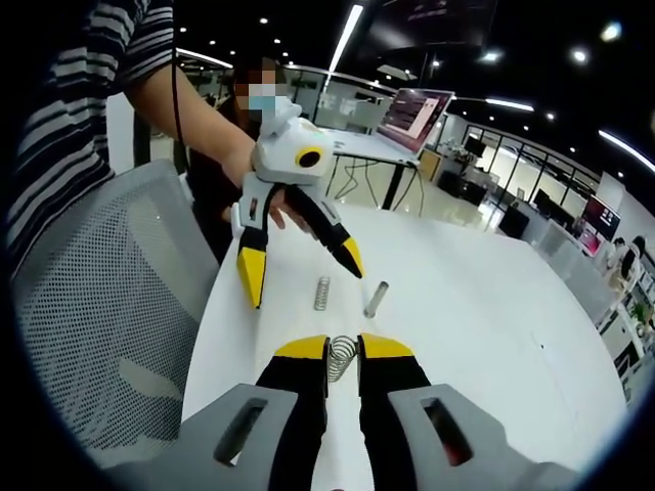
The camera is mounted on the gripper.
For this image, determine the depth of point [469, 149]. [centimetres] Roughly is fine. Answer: The camera is 362 centimetres from point [469, 149].
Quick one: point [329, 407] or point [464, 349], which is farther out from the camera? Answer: It's point [464, 349].
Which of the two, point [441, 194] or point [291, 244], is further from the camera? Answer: Point [441, 194] is the farther one.
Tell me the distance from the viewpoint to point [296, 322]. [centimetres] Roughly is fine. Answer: Roughly 25 centimetres from the viewpoint.
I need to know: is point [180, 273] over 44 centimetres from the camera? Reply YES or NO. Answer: NO
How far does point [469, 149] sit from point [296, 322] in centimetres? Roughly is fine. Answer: Approximately 485 centimetres.
